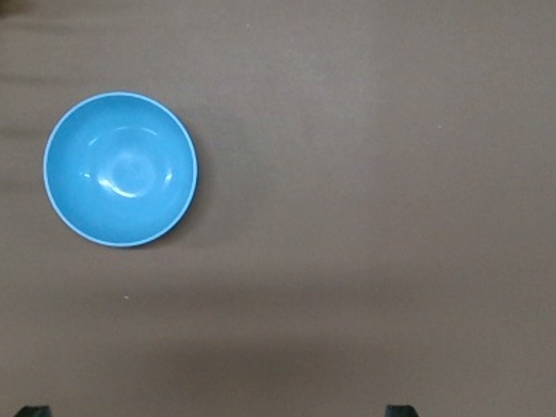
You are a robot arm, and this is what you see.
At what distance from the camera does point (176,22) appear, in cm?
Estimated at 53.0 cm.
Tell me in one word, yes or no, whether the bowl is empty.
Yes
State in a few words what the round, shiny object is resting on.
A plain brownish surface
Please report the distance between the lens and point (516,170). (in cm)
It's 55.2 cm away.
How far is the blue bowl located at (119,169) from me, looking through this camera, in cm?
Roughly 52.6 cm.
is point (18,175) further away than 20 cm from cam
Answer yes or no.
Yes
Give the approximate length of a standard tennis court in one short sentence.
A standard tennis court is about 23.8 metres long.
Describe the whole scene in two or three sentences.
A round, shiny blue bowl sits empty on a plain brownish surface, seen from above. The rest of the surface is mostly bare, with soft shadows and a few tiny specks. Two dark tips, probably parts of the gripper, show at the bottom edge.
